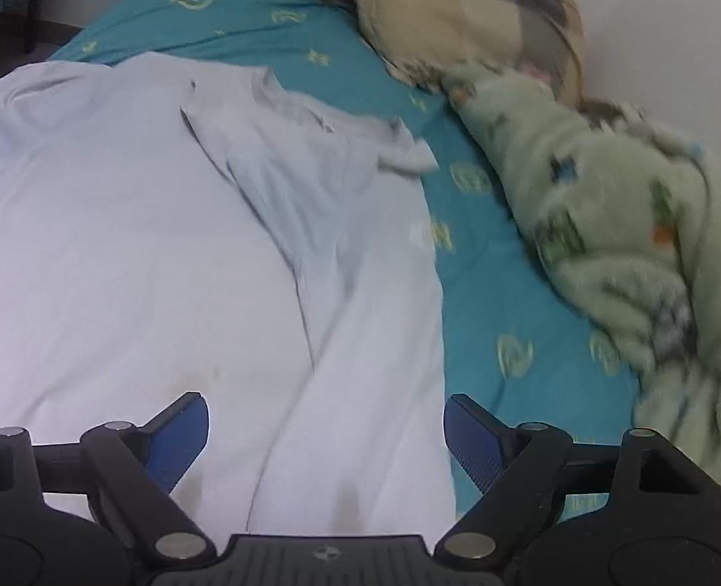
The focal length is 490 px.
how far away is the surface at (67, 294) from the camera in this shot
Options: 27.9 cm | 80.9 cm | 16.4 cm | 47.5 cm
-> 27.9 cm
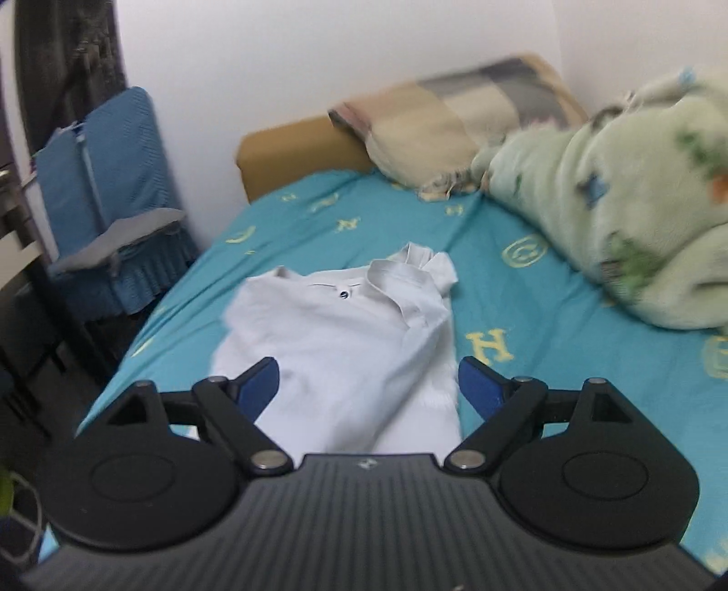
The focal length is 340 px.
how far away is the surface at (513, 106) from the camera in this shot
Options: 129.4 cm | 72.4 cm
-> 72.4 cm
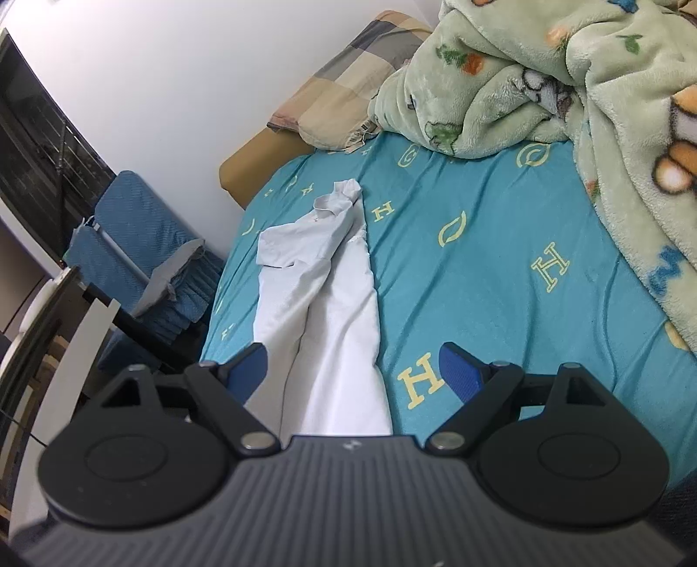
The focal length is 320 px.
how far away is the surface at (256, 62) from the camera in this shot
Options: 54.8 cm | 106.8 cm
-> 106.8 cm
